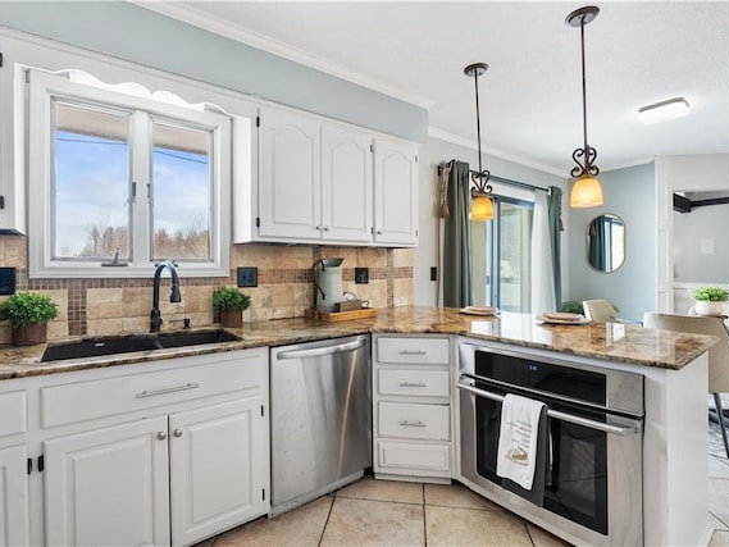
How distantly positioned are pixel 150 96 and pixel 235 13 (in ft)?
2.02

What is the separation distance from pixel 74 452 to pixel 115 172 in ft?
4.46

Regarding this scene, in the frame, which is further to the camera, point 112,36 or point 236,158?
point 236,158

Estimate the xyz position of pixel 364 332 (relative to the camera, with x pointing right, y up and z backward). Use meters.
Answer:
(0.00, -0.33, -2.20)

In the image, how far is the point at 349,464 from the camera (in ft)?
7.05

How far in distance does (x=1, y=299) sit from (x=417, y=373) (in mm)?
2018

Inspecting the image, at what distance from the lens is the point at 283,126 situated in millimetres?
2316

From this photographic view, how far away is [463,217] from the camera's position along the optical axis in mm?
3665

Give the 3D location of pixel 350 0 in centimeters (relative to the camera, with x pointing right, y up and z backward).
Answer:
(-7, 134, -192)

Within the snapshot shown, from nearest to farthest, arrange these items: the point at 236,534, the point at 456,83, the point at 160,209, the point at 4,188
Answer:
the point at 4,188 → the point at 236,534 → the point at 160,209 → the point at 456,83

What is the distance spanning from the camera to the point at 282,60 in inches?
91.7

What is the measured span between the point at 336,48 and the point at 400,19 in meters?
0.44

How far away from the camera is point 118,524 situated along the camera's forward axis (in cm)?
142

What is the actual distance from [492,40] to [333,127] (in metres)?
1.05

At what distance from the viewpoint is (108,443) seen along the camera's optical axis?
1.40m

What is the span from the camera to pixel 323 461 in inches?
80.0

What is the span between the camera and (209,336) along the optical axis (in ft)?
6.93

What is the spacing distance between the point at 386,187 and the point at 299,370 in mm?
1523

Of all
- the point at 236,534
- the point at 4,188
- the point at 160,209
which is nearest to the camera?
the point at 4,188

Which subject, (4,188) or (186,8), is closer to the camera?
(4,188)

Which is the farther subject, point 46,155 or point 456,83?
point 456,83

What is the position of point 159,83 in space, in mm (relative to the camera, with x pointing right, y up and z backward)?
(-1017, 939, -1886)

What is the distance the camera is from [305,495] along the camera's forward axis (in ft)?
6.53
